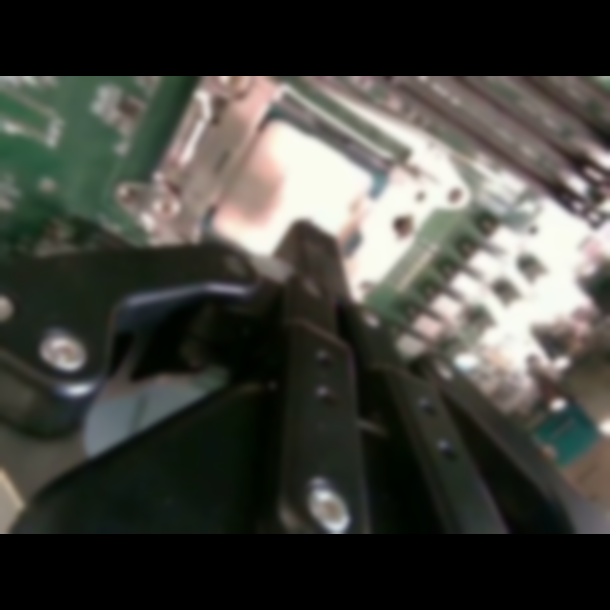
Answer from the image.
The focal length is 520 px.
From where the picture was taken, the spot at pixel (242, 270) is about 4.5in away.
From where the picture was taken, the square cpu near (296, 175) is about 6.3in away.
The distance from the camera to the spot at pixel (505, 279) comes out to 7.6in.
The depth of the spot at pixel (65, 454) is 2.7in.
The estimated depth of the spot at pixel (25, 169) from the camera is 6.4in.
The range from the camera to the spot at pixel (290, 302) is 4.5in.
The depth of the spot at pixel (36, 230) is 6.9in.
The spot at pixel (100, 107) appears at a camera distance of 6.1in.
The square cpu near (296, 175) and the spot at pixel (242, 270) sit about 2.3in from each other.
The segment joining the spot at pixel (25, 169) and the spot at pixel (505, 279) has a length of 6.8in.
